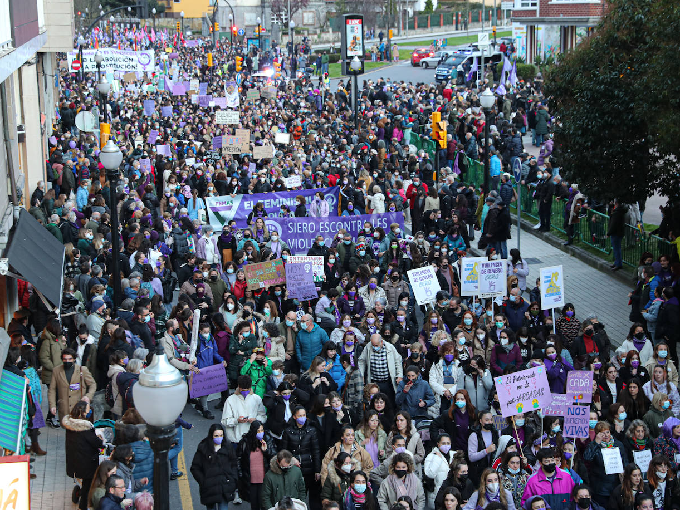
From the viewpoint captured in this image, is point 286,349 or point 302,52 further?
point 302,52

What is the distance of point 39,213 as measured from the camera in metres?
18.5

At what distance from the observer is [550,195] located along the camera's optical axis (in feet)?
77.1

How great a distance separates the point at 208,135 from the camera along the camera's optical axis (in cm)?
3145

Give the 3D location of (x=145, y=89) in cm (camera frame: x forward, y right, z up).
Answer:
(4334, -856, 728)

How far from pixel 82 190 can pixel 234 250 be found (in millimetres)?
4689

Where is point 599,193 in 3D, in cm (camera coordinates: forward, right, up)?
(1879, 497, 118)

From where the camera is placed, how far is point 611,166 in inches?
728

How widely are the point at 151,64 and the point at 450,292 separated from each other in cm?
2510

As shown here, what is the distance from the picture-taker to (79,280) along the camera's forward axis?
15.5 meters

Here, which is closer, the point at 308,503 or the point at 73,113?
the point at 308,503

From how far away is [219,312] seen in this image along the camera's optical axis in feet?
47.3

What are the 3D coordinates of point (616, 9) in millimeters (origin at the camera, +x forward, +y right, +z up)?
(18526, 5231, 4636)

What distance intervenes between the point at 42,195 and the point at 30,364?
882 centimetres

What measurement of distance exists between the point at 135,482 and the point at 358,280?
24.3ft

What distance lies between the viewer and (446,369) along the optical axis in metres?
12.2

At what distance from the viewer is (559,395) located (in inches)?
431

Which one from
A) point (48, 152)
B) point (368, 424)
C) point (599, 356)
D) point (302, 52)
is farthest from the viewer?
point (302, 52)

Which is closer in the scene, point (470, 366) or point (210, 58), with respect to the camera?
point (470, 366)

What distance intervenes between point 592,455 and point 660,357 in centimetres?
251

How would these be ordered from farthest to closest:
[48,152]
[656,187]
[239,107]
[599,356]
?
[239,107] > [48,152] > [656,187] > [599,356]

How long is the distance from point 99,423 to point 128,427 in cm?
112

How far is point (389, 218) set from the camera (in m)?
19.3
